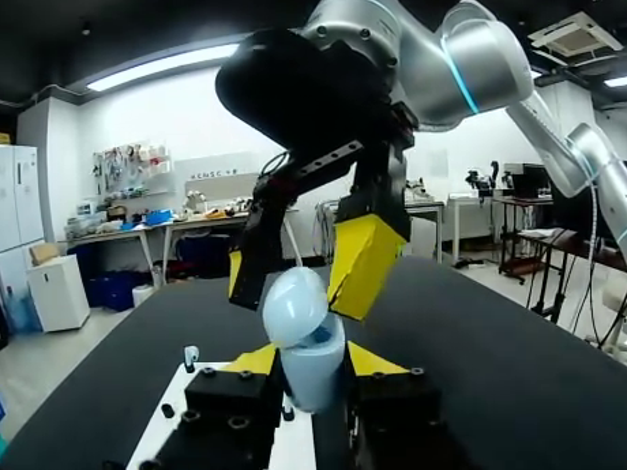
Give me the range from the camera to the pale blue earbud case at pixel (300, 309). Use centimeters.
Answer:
approximately 9.7 cm
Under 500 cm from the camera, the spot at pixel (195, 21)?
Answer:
yes
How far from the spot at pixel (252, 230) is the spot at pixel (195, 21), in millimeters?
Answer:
approximately 3274 mm
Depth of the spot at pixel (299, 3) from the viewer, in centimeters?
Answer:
approximately 230.6 cm
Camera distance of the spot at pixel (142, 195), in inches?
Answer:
approximately 114.2 in
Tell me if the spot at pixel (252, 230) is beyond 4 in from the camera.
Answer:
yes
